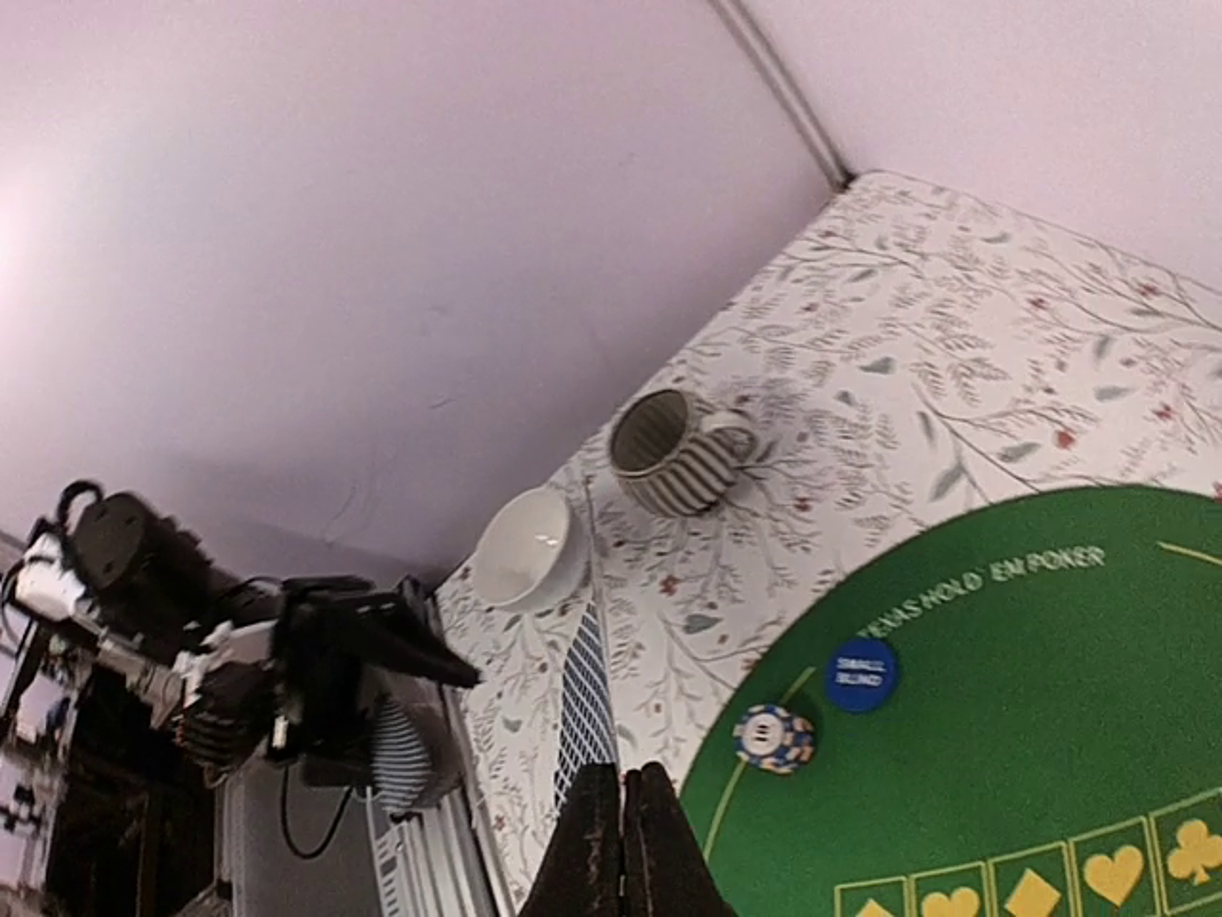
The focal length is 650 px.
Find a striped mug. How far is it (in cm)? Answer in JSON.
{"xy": [680, 449], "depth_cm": 48.5}
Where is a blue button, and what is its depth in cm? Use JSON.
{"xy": [863, 673], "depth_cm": 36.8}
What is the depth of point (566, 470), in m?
0.70
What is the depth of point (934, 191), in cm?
55.9
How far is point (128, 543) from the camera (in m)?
0.25
